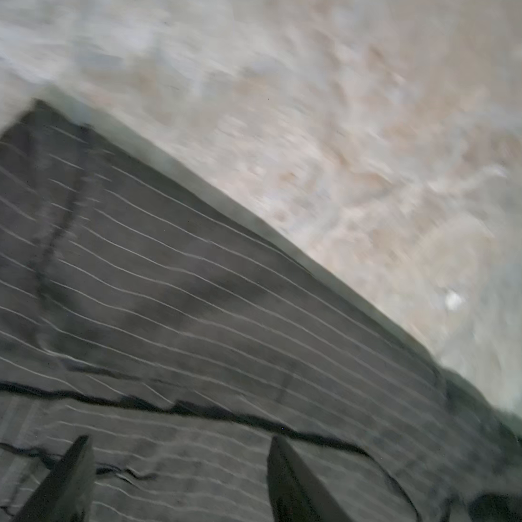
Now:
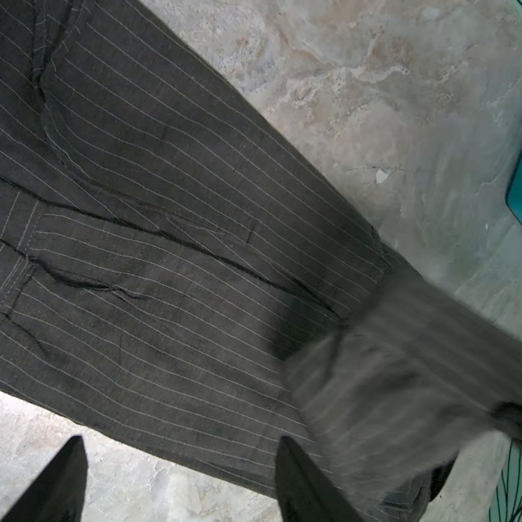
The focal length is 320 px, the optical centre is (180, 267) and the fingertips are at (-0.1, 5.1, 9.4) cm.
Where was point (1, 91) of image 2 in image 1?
out of view
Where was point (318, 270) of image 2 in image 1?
[360, 417]
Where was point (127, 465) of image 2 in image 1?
out of view
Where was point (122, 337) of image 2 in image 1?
out of view
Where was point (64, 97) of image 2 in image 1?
[71, 280]
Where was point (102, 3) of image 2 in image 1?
[115, 189]
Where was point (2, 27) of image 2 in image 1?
[0, 218]
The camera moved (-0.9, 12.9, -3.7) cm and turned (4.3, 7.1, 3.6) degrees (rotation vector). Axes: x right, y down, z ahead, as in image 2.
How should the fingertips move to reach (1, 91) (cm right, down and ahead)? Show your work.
In image 1: out of view, so can't triangulate
Depth by eye: about 19.6 cm
Right of the camera: about -11.0 cm
Down from the camera: about -10.1 cm
Offset = (right, down, depth) - fingertips = (-11.0, -10.1, 19.6) - (-0.1, 5.1, 9.4) = (-10.9, -15.2, 10.2) cm
Between the fingers? no
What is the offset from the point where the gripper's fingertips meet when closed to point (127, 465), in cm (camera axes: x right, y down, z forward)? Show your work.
In image 1: out of view, so can't triangulate
Depth by eye: about 26.2 cm
Right of the camera: about -4.3 cm
Down from the camera: about 15.2 cm
Offset = (right, down, depth) - fingertips = (-4.3, 15.2, 26.2) - (-0.1, 5.1, 9.4) = (-4.2, 10.1, 16.8) cm
Between the fingers? no
